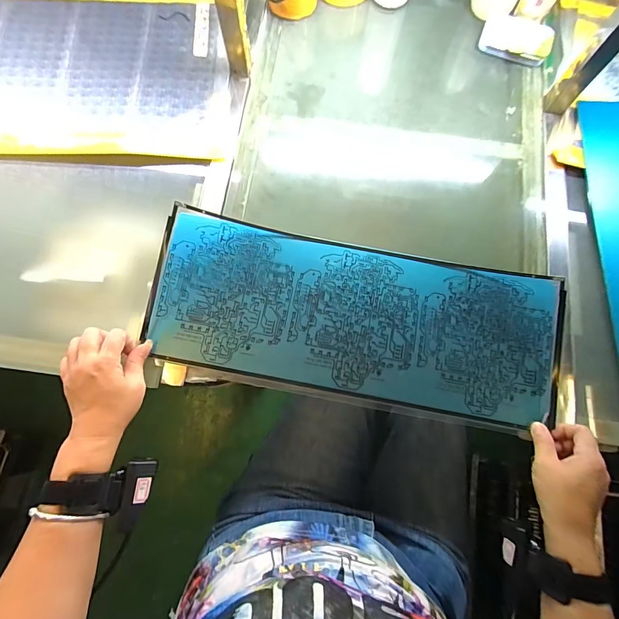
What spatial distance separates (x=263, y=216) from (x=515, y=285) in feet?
1.20

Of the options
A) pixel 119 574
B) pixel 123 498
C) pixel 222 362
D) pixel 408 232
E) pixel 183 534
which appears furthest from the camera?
pixel 183 534

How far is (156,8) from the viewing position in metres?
0.56

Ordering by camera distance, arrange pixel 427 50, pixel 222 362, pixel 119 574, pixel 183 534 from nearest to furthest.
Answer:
pixel 222 362
pixel 427 50
pixel 119 574
pixel 183 534

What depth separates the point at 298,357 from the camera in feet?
1.51

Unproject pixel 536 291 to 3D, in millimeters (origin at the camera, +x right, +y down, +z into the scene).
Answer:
(303, -24, 462)

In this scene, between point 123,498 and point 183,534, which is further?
point 183,534

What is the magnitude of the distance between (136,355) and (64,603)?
236mm

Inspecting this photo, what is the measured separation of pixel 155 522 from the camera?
1.01 metres

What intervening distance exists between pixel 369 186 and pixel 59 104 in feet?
1.58

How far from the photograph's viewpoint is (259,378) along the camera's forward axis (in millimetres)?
459

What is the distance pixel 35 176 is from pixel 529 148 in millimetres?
740

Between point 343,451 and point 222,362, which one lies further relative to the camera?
point 343,451

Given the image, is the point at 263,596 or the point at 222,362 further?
the point at 222,362

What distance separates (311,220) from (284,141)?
5.36 inches

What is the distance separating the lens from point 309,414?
21.90 inches

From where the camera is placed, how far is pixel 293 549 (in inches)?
14.40

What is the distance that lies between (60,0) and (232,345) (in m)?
0.65

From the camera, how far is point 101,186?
506 millimetres

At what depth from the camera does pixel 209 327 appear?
1.518 ft

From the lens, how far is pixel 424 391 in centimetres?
46.1

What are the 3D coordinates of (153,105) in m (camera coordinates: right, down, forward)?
(-0.234, -0.305, 0.519)

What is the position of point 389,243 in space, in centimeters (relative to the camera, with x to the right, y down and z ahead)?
(11.7, -9.7, 50.7)
